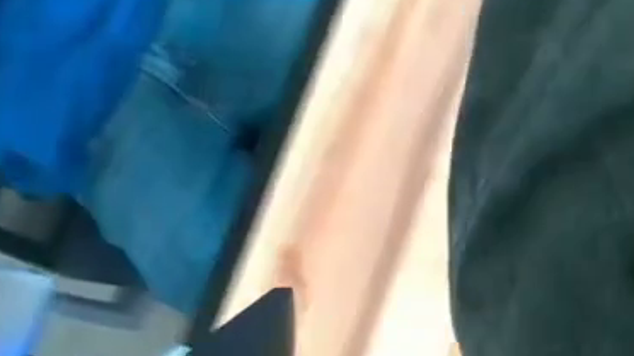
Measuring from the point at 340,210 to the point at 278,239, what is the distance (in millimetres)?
41

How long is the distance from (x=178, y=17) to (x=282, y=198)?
422 mm

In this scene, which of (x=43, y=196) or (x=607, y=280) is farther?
(x=43, y=196)

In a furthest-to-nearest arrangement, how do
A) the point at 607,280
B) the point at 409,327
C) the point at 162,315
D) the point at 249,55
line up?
the point at 162,315, the point at 249,55, the point at 409,327, the point at 607,280

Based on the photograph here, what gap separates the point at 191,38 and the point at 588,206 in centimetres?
62.9

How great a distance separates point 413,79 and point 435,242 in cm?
9.2

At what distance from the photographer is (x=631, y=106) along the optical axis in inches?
2.61

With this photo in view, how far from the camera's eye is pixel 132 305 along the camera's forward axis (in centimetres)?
79.0

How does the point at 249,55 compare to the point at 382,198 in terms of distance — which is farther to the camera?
the point at 249,55

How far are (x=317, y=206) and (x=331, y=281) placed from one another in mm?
43

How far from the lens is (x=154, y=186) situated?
0.624m

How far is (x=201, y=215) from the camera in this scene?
0.594 m

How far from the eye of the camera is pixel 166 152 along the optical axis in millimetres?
625

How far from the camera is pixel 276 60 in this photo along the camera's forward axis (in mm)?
620

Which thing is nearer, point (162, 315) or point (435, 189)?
point (435, 189)

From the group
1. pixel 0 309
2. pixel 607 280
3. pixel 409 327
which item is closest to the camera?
pixel 607 280

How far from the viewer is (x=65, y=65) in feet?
2.113

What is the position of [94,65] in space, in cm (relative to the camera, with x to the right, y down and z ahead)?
(-25.4, -12.8, 64.9)

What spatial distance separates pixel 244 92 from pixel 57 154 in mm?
230

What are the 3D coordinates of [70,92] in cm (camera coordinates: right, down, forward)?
(-28.0, -9.6, 64.4)

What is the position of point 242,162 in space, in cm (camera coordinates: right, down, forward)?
(-8.0, -1.6, 60.7)

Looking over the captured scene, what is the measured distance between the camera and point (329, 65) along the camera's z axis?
33.3cm

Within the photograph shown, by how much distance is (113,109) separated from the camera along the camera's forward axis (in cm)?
66.4
